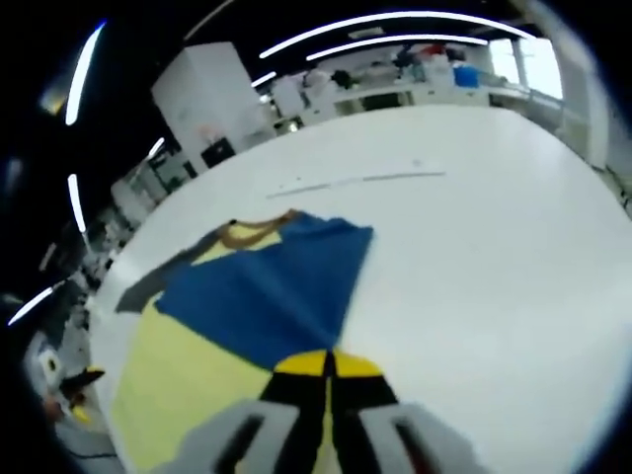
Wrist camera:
Measure point x=468, y=190 to point x=454, y=194, straight line.
A. 3.7 cm
B. 2.2 cm
C. 6.1 cm
B
Measure point x=165, y=232 to point x=210, y=99, straight line.
A. 234.3 cm
B. 107.5 cm
C. 511.0 cm
D. 49.3 cm
A
Measure point x=466, y=130 to point x=393, y=327, straight line.
A. 16.9 cm
B. 28.2 cm
C. 10.1 cm
D. 46.9 cm
D
Say the depth of point x=210, y=99.
A. 37.7 cm
B. 170.9 cm
C. 103.2 cm
D. 62.4 cm
B
Which is closer: point x=454, y=194, point x=350, y=362?
A. point x=350, y=362
B. point x=454, y=194
A
How far off is point x=468, y=190 from whoever took this picture?
A. 19.7 cm
B. 33.4 cm
A
camera to point x=165, y=232 distance pls
A. 29.3 cm
B. 55.2 cm
B
Let me know the depth of point x=393, y=327.
A. 13.2 cm
B. 3.1 cm
C. 6.4 cm
D. 1.5 cm
A
